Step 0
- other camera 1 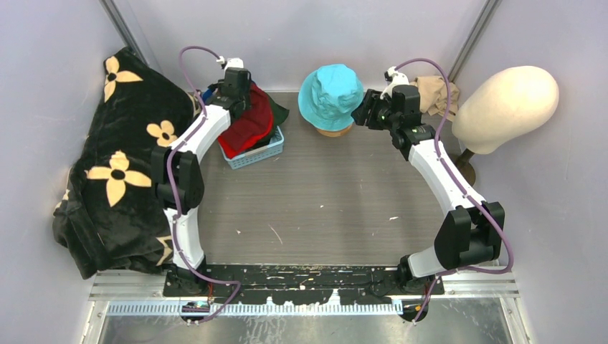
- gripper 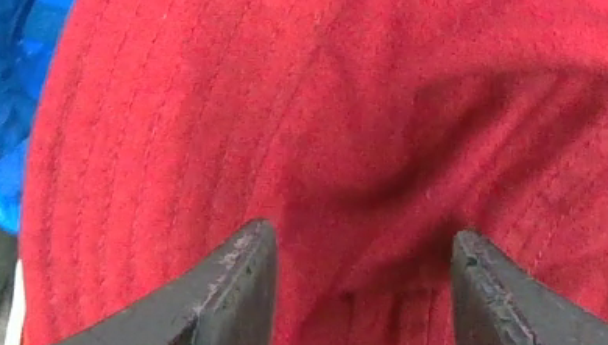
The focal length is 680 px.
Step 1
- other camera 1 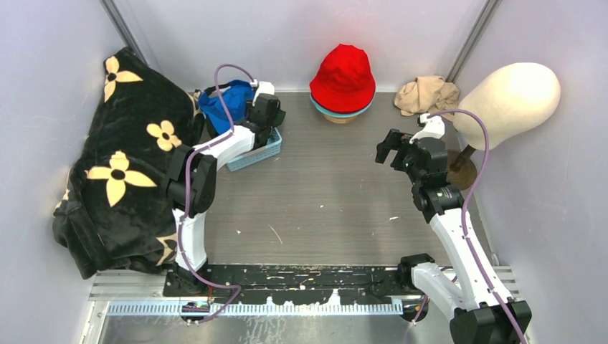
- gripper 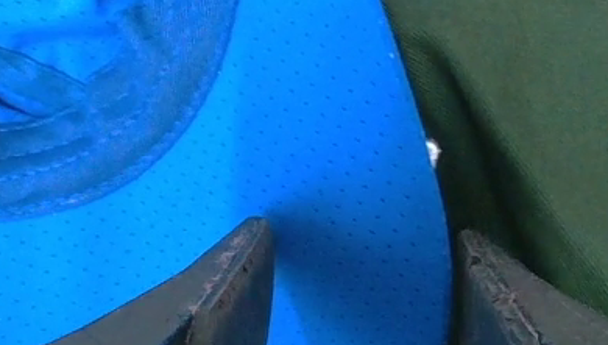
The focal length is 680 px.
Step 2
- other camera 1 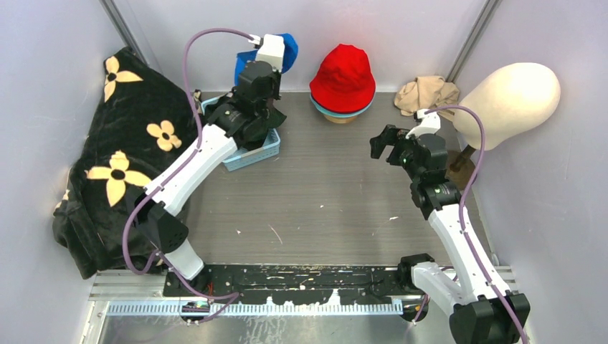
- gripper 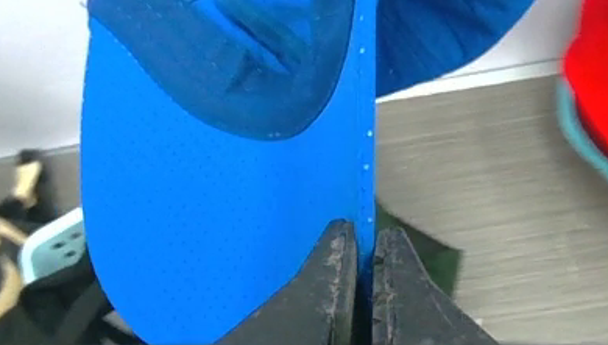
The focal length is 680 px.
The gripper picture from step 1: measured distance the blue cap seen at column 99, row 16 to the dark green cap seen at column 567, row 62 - 104 mm
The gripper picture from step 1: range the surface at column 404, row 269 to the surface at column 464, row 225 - 15 mm
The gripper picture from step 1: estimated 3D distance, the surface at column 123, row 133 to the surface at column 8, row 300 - 51 mm
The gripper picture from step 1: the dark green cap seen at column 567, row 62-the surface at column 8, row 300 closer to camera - The dark green cap seen at column 567, row 62
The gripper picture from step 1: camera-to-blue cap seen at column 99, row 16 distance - 158 mm
